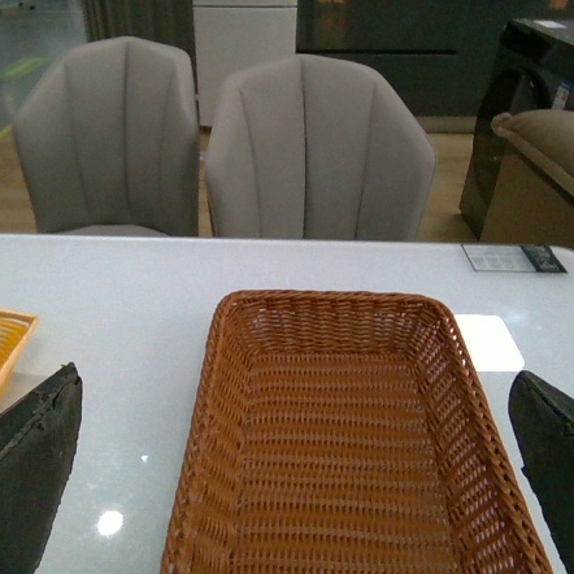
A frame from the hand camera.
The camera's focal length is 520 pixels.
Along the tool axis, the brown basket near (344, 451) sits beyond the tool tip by 10.1 in.
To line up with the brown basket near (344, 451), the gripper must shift right.
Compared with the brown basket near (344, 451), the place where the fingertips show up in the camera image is higher.
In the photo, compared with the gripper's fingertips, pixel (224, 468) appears lower.
